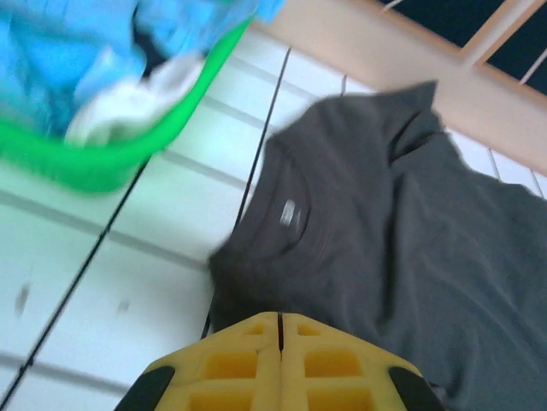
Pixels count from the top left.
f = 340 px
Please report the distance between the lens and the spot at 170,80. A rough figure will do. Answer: 24 centimetres
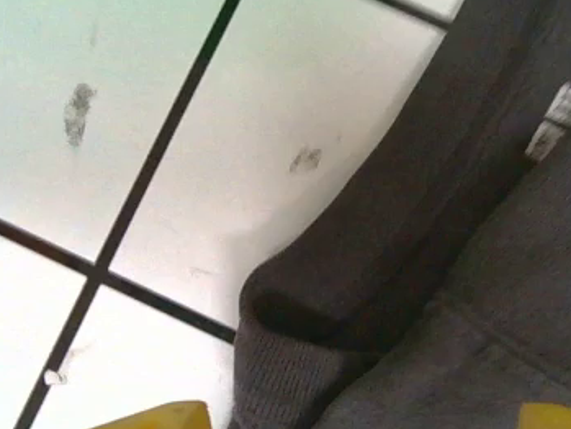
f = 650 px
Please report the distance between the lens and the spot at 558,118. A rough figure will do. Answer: 17 centimetres
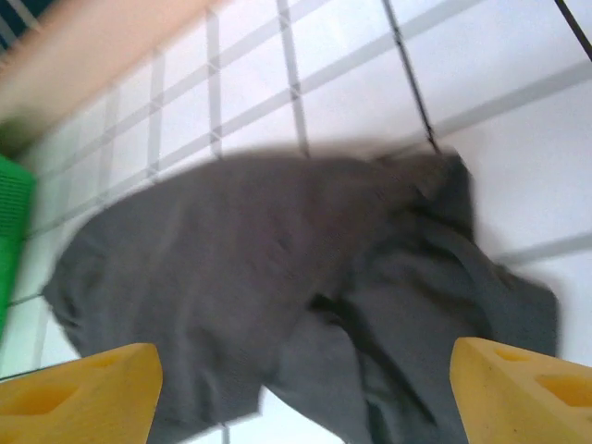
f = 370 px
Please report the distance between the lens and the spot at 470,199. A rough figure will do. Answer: 23 centimetres
